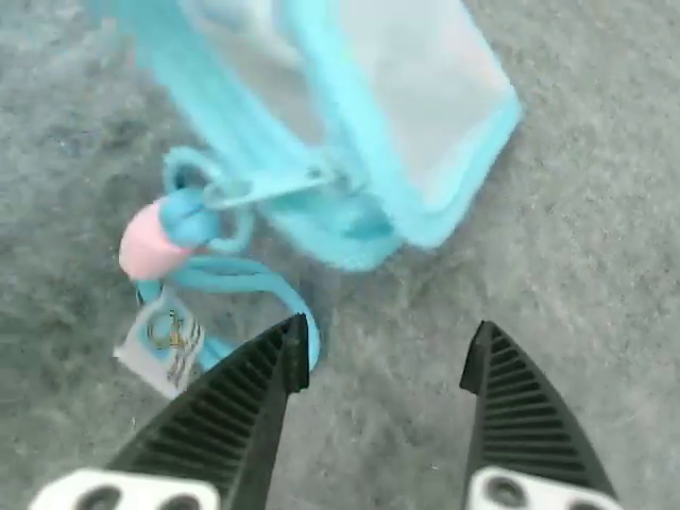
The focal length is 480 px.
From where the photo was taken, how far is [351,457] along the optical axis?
0.190m

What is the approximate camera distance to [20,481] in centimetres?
16.2

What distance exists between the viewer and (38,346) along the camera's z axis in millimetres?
174

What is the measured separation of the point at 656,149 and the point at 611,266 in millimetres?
86

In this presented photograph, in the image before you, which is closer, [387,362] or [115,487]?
[115,487]

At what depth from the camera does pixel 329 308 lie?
204 mm

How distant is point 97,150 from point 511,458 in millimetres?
192

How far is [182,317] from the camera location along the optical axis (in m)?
0.188

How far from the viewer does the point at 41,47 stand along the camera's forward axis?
0.670ft

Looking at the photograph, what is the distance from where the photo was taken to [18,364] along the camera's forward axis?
17.1 centimetres

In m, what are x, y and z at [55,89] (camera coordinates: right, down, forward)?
(-0.123, -0.069, 0.201)

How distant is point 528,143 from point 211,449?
9.02 inches

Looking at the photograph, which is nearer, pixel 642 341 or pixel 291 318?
pixel 291 318

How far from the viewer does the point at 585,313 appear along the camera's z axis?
235 millimetres

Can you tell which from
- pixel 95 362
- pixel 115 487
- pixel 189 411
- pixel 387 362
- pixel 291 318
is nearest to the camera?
pixel 115 487

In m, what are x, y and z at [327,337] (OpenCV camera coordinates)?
(-0.009, 0.034, 0.201)

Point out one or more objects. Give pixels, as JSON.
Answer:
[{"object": "pink bead", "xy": [150, 244]}]

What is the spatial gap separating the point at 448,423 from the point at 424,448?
15 mm
